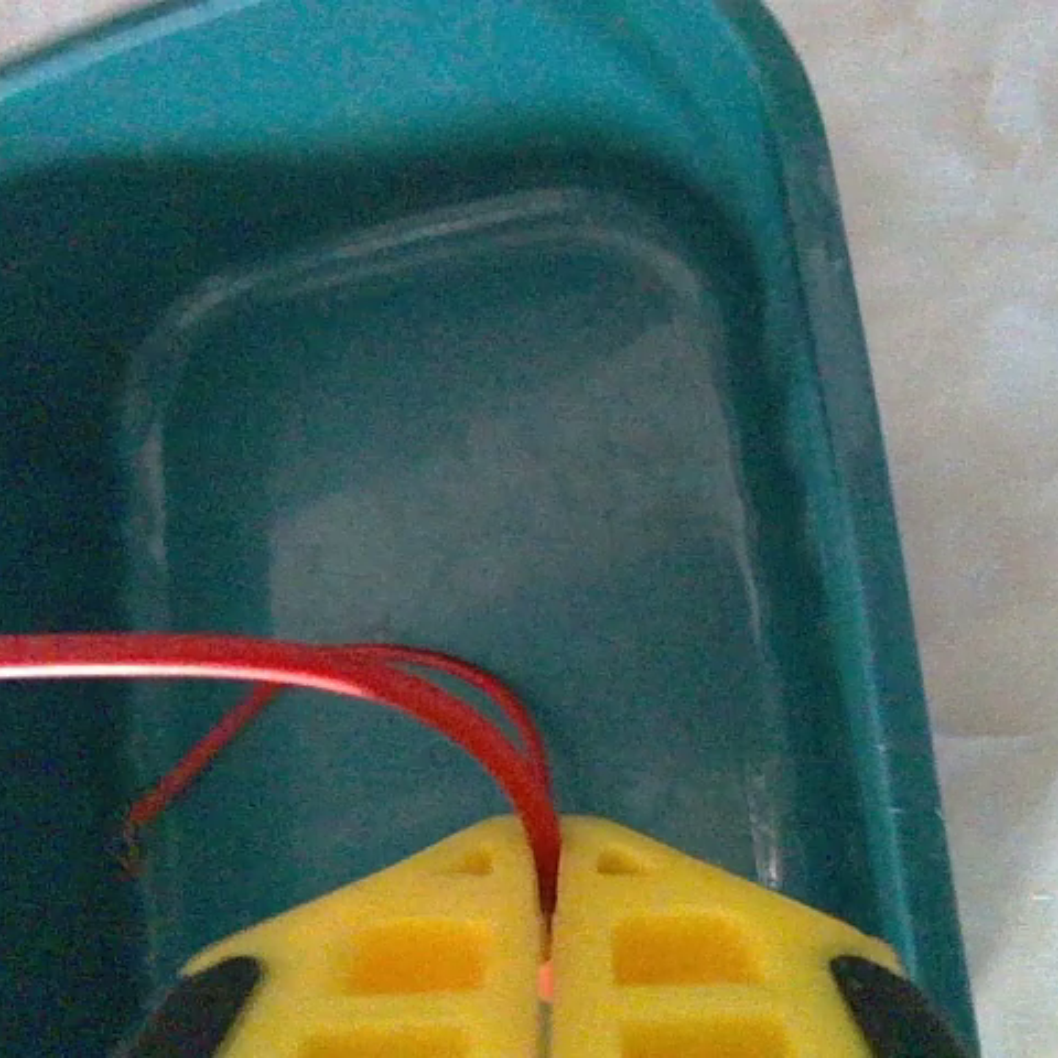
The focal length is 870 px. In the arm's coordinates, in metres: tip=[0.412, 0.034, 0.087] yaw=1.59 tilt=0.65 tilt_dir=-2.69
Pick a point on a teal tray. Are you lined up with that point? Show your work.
Teal tray: at (834, 488)
Spot straight below the gripper: (654, 778)
Error right in the image ≈ 0.033 m
Error up in the image ≈ 0.041 m
Image right, in the arm's axes = (cos(yaw), sin(yaw)) = (cos(1.59), sin(1.59)) = (-0.019, 1.000)
Image up, in the arm's axes = (-sin(yaw), cos(yaw)) = (-1.000, -0.019)
Move = error right × image right + error up × image up = 0.033 × (-0.019, 1.000) + 0.041 × (-1.000, -0.019) = (-0.042, 0.032) m
Target = tip + move = (0.412, 0.034) + (-0.042, 0.032) = (0.370, 0.066) m
Length of the move = √((-0.042)² + 0.032²) = 0.053 m
Lined up (within 0.02 m)? 0.053 ≥ 0.02, so no
